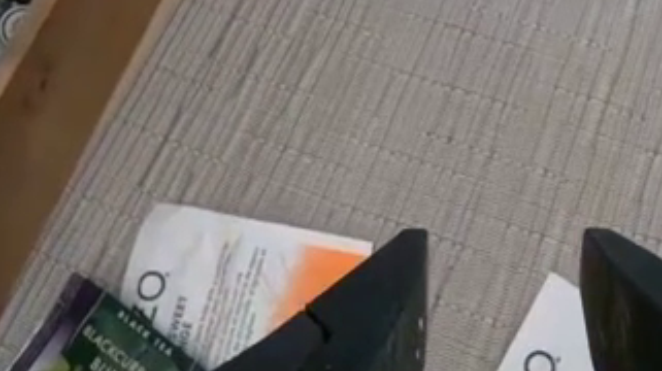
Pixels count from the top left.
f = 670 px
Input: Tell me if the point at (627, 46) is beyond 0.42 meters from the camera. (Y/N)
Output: N.
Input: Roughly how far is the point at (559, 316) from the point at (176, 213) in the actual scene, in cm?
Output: 13.6 centimeters.
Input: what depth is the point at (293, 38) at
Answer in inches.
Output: 10.2 inches.
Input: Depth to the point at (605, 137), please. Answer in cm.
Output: 22.8 centimeters.
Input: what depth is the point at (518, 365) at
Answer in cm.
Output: 21.2 centimeters.
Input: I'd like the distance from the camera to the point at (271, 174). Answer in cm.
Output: 24.4 centimeters.
